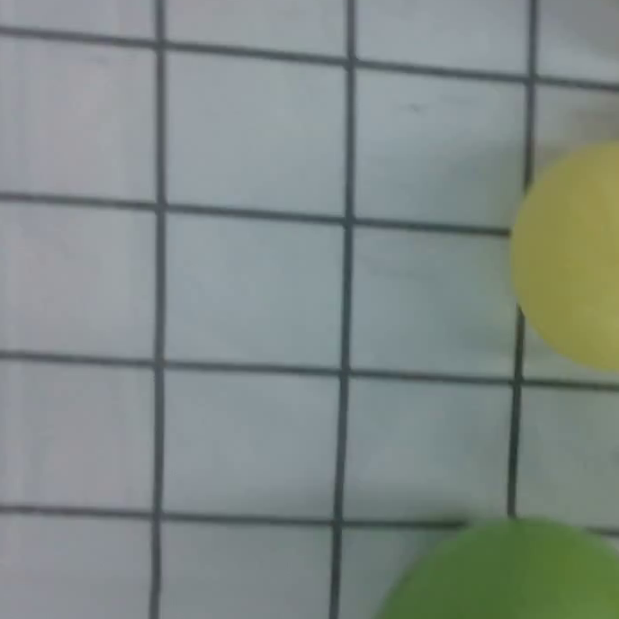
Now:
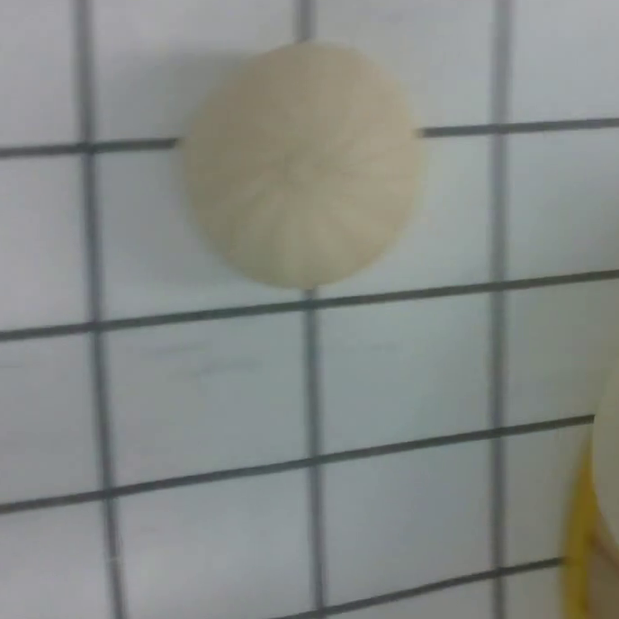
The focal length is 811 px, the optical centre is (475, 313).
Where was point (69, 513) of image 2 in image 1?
[475, 247]
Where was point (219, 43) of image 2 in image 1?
out of view
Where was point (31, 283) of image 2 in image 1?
[487, 31]
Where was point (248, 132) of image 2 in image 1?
out of view
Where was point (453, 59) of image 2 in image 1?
out of view
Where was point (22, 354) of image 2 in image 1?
[467, 93]
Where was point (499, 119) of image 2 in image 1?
out of view
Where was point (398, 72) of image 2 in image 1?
out of view
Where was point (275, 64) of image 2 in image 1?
out of view
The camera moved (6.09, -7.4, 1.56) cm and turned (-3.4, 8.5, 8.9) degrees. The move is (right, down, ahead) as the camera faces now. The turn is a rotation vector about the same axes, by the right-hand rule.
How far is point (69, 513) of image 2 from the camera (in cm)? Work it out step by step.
In image 1: (475, 247)
Lens distortion: small
Without the rotation = (475, 247) rotated by (3.4, -8.5, -8.9) degrees = (340, 208)
Parallax in y = 208 - 513 = -305 px
Pixels from centre = 208 - 313 = -105 px
Depth = (focal length × move down - pixels from centre × move ahead) / parallax = (811 × (-7.4) - (-105) × 1.56) / (-305) = (-6001.4 - (-163.8)) / (-305) = -5837.6 / (-305) = 19.1 cm
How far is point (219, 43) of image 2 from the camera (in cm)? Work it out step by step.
In image 1: out of view, so can't triangulate
Depth ≈ 18.6 cm
